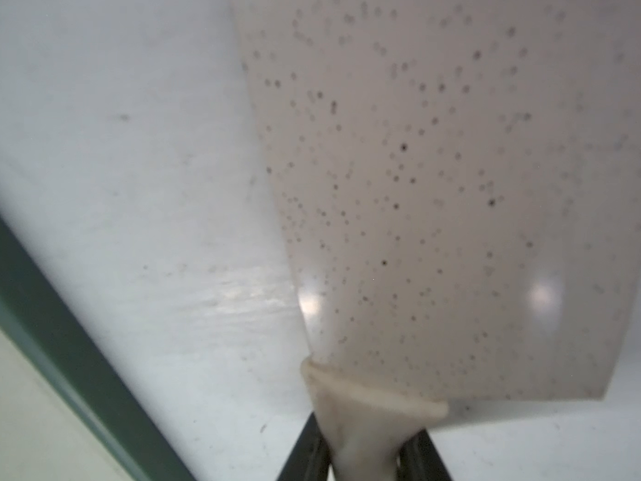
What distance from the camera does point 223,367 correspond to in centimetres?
8.4

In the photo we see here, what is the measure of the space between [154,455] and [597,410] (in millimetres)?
129

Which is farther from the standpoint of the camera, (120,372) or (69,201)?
(120,372)

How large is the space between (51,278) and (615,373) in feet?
0.454

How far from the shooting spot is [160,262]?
7.4 cm

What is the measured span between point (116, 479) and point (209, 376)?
0.063m

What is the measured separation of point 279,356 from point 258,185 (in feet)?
0.134

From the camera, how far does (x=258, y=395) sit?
0.284 ft

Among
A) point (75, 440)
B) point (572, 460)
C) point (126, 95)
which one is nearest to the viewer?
point (126, 95)

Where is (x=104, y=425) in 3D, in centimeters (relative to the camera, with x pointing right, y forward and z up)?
(-5.9, 9.1, -4.7)

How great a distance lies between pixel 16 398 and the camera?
0.321 ft

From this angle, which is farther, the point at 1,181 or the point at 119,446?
the point at 119,446

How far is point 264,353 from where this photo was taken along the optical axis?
8.0 cm

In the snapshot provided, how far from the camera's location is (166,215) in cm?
6.8

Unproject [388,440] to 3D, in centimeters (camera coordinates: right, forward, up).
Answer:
(1.7, 7.3, -4.6)

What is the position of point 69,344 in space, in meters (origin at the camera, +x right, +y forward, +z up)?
(-0.063, 0.085, -0.025)

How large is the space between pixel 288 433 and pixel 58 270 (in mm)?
70

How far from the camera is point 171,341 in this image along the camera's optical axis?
8.3cm

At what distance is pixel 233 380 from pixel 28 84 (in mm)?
71

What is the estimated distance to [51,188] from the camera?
6.9cm

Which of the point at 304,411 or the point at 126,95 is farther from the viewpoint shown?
the point at 304,411

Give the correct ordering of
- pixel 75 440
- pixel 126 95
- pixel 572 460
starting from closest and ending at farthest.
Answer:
pixel 126 95, pixel 572 460, pixel 75 440

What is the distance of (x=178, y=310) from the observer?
0.079 meters
